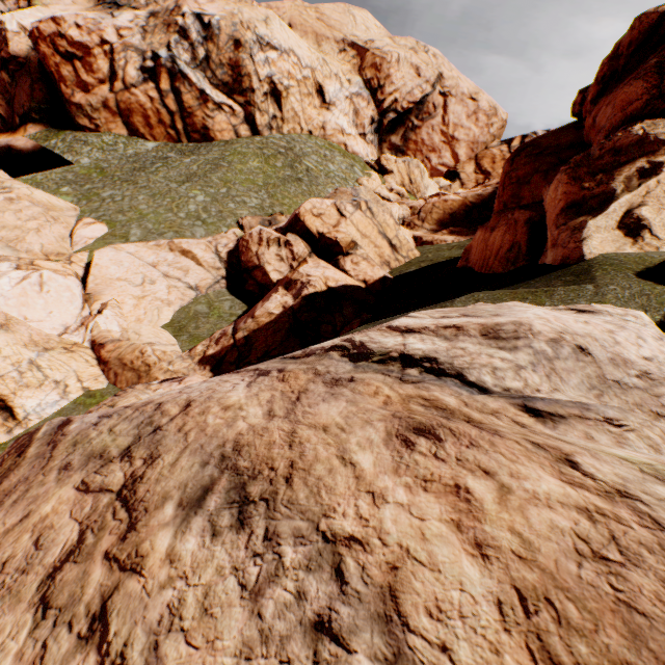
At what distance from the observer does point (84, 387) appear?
16922 millimetres

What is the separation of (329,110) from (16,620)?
61.2 meters

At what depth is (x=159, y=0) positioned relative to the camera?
47.8m

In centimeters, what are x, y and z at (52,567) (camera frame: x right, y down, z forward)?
(-109, 92, 130)

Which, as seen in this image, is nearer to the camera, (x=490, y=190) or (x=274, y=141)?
(x=490, y=190)

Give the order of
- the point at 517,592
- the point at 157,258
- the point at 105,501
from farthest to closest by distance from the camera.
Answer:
the point at 157,258 → the point at 105,501 → the point at 517,592

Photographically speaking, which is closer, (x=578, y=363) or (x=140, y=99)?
(x=578, y=363)

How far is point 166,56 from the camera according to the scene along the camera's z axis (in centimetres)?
3853

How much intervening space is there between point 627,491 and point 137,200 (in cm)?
3775

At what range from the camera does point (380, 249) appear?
2684 cm

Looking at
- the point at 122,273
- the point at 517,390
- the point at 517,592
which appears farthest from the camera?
the point at 122,273

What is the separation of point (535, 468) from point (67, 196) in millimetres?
41754

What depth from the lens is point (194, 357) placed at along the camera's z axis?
18.8 meters

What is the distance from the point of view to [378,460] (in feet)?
4.88

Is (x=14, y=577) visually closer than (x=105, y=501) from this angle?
Yes

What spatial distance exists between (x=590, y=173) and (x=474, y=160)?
200ft

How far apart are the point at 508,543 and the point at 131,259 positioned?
27.5 m

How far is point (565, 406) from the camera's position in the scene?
1893 millimetres

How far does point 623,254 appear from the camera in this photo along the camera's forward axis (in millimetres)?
6840

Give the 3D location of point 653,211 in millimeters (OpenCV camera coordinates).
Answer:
(7061, -2666, 7324)

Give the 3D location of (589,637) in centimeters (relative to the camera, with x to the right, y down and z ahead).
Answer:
(60, 71, 78)

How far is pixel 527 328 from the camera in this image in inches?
105

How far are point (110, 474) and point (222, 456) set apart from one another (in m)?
0.64
